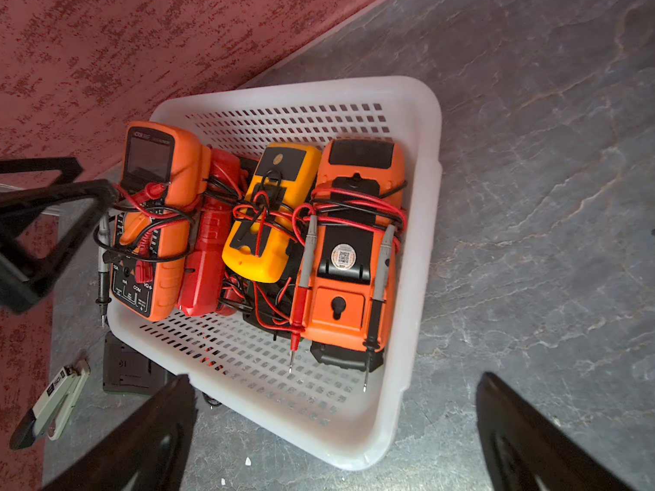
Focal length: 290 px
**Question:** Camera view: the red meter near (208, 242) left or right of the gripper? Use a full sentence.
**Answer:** Relative to the gripper, the red meter near (208, 242) is on the left.

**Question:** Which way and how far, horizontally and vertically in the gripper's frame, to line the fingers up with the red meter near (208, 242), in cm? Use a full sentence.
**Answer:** The sideways and vertical offset from the gripper's axis to the red meter near (208, 242) is 13.2 cm left and 6.5 cm down.

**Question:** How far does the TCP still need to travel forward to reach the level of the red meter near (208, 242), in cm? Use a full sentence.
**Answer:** Moving straight along its axis, the tool tip reaches the level of the red meter near (208, 242) after 20.7 cm.

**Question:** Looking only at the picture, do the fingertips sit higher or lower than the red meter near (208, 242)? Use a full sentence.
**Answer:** The fingertips are lower in the picture.

